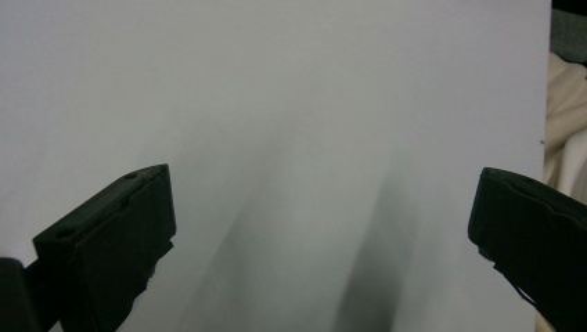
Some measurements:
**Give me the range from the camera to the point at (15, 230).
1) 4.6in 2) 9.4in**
1

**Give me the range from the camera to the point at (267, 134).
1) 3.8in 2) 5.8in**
2

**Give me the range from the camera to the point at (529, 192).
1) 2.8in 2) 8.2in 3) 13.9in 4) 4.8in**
1

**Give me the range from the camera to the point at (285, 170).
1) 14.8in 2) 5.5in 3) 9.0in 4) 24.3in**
2

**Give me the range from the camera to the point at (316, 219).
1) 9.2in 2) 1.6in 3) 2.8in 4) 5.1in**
4

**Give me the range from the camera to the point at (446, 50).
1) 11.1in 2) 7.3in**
2

